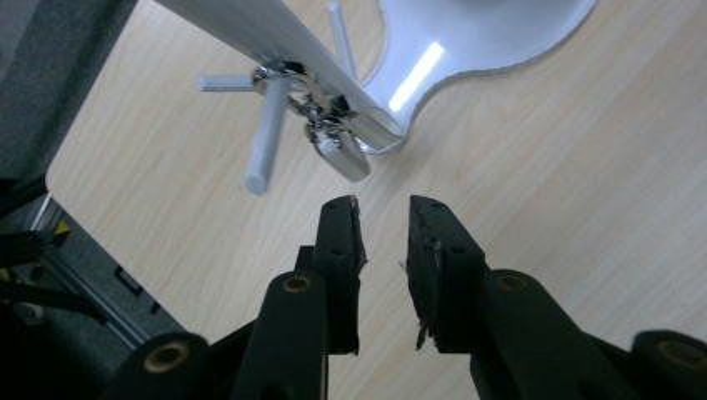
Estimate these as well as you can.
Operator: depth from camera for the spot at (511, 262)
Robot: 292 millimeters
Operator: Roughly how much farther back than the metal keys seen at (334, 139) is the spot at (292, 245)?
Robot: 148 millimeters
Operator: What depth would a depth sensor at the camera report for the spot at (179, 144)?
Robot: 364 millimeters
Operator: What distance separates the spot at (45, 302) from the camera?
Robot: 1054 millimeters
